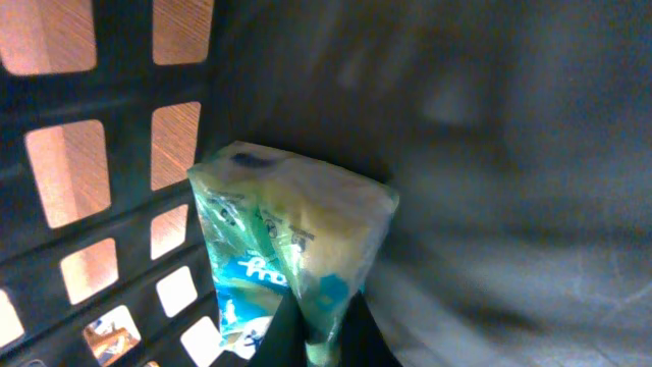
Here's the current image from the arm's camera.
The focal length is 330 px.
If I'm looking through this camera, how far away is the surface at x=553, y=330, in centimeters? 8.0cm from the camera.
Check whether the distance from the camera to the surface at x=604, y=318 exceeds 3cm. Yes.
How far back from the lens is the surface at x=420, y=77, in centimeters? 7.4cm or so.
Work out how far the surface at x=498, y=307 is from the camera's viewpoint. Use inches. The depth is 3.3in.
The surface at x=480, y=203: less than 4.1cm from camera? No.
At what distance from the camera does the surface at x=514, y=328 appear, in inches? About 3.3in.
